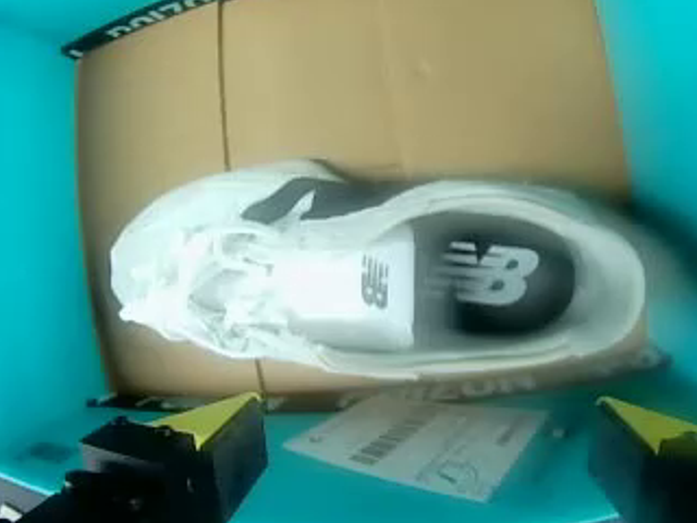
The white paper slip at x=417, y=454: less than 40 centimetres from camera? yes
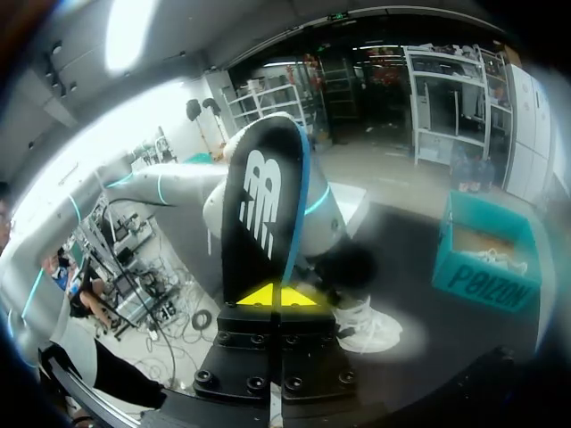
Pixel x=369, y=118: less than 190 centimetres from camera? no
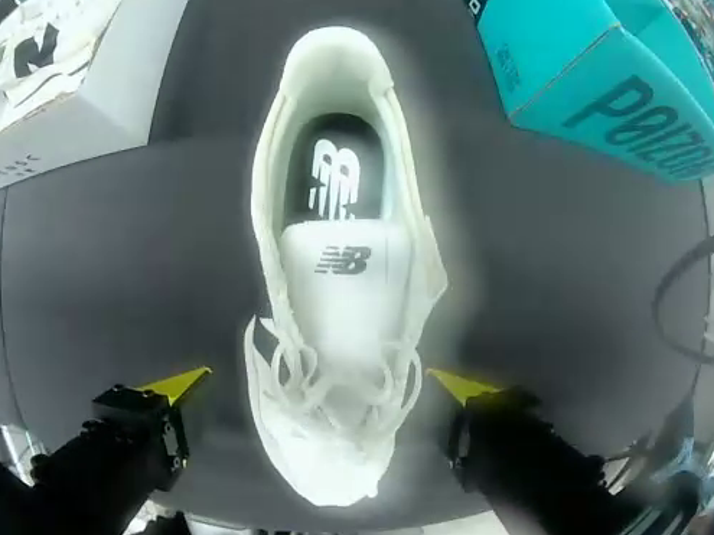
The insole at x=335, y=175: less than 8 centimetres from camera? no
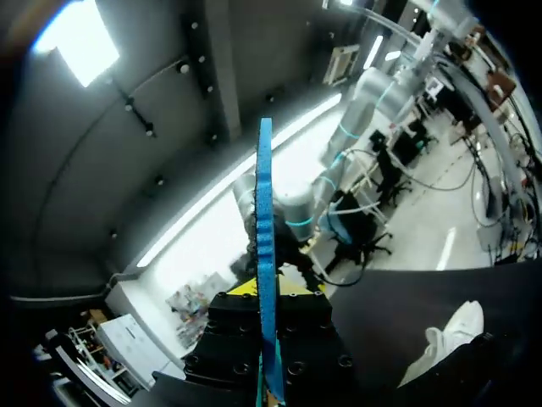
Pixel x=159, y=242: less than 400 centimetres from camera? yes
